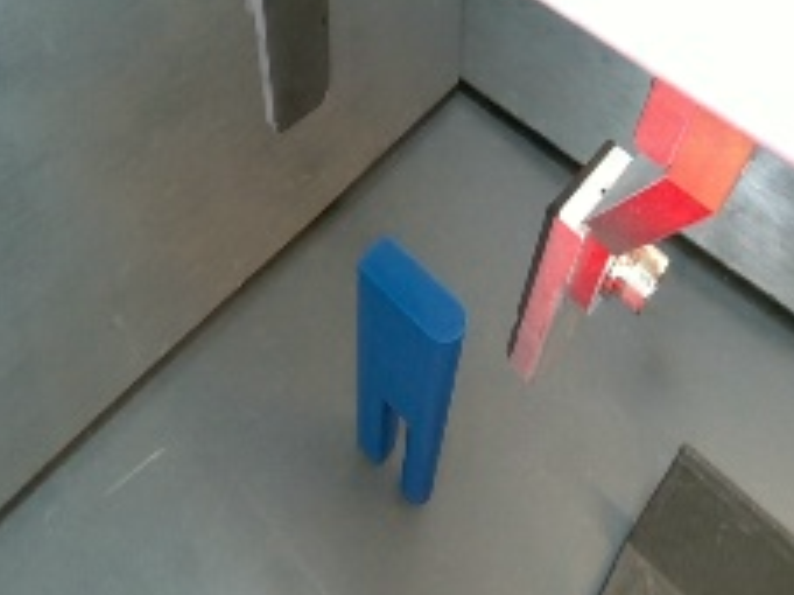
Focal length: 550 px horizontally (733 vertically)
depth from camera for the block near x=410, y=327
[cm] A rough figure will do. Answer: Somewhere near 18cm.
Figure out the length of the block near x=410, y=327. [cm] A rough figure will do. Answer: It measures roughly 10cm.
